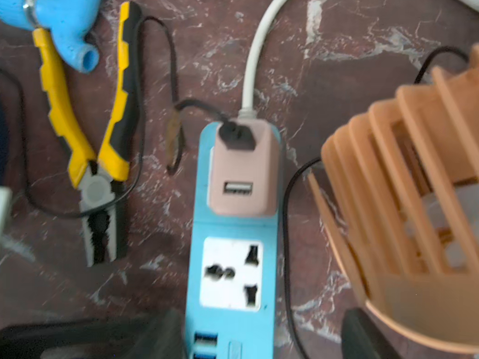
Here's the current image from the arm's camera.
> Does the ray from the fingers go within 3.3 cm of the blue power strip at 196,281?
Nope
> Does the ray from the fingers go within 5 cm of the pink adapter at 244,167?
Yep
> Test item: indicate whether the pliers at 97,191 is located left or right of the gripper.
I'd say left.
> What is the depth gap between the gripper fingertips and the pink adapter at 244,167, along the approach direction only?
About 5.4 cm along the axis.
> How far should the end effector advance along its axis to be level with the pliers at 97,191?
Estimated 10.8 cm.
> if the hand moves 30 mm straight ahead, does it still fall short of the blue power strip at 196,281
Yep
